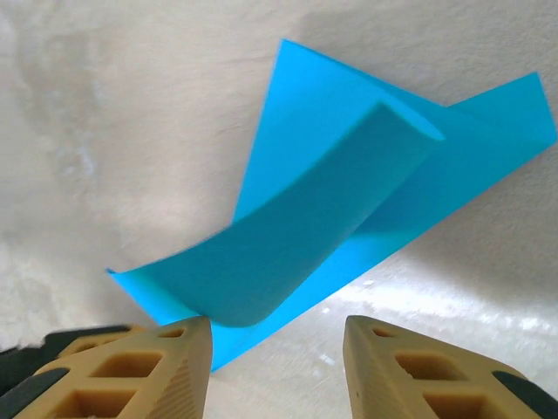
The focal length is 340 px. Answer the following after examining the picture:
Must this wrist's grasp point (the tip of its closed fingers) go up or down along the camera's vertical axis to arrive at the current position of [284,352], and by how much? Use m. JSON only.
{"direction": "down", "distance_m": 0.030}

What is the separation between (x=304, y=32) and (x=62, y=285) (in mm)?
250

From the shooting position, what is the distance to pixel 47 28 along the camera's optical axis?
177 mm

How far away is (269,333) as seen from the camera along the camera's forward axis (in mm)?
152

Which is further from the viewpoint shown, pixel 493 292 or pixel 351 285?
pixel 351 285

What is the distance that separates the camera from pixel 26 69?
0.652ft

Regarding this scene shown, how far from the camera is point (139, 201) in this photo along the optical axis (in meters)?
0.177

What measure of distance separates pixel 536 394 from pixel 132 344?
77 millimetres

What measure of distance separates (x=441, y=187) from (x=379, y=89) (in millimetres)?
33

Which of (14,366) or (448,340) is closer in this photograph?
(448,340)

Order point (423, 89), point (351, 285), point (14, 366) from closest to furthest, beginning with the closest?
1. point (423, 89)
2. point (351, 285)
3. point (14, 366)

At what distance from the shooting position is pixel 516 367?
0.334ft

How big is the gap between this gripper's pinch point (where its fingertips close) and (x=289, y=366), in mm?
69

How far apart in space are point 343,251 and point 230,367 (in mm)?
99

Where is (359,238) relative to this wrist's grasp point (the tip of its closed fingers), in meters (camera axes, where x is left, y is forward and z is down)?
(-0.027, 0.019, -0.024)

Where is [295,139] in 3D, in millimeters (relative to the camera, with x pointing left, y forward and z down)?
(-6, 117, -23)

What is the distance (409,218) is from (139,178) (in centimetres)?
13.0

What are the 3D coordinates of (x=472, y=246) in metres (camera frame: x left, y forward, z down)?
(-0.057, 0.099, 0.011)

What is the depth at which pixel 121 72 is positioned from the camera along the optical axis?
15.7 centimetres

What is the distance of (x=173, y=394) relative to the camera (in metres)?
0.064

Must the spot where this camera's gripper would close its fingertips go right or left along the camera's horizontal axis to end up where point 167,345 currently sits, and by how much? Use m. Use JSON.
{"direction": "left", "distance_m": 0.024}

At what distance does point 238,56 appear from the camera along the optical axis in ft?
0.404

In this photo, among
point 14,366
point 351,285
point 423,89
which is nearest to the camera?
point 423,89

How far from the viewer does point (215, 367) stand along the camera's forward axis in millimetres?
173

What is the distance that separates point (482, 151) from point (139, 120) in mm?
140

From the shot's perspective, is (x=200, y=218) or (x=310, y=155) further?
(x=200, y=218)

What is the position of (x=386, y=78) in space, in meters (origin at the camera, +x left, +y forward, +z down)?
(-0.032, 0.099, -0.037)
